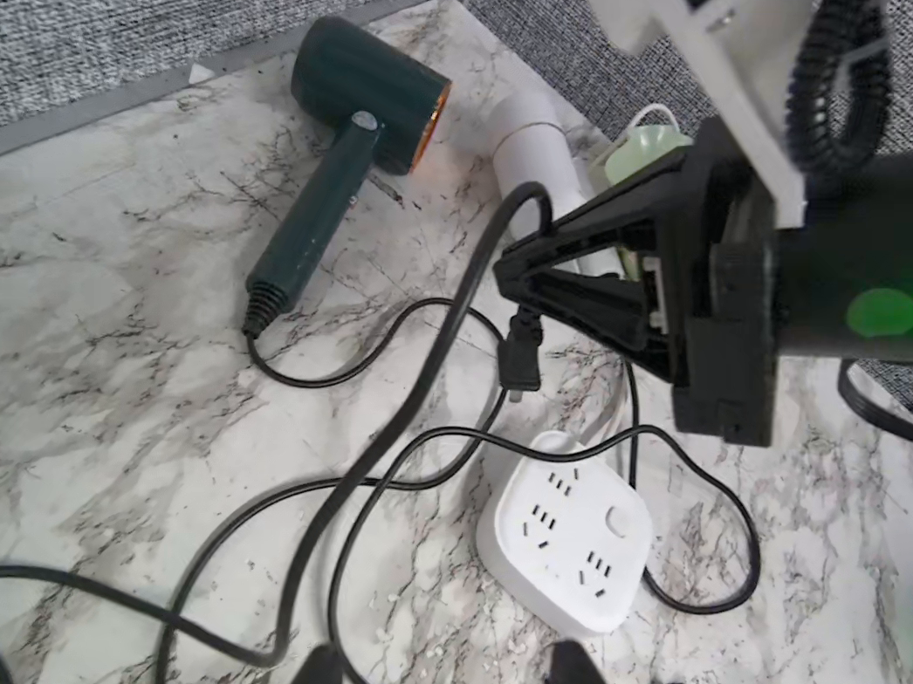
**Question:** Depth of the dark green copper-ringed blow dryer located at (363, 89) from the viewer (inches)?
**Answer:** 16.9 inches

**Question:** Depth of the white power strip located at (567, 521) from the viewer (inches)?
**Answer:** 13.7 inches

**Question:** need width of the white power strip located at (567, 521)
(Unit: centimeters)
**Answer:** 9.7 centimeters

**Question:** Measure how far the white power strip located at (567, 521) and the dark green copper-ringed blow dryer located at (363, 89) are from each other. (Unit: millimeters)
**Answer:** 313 millimeters

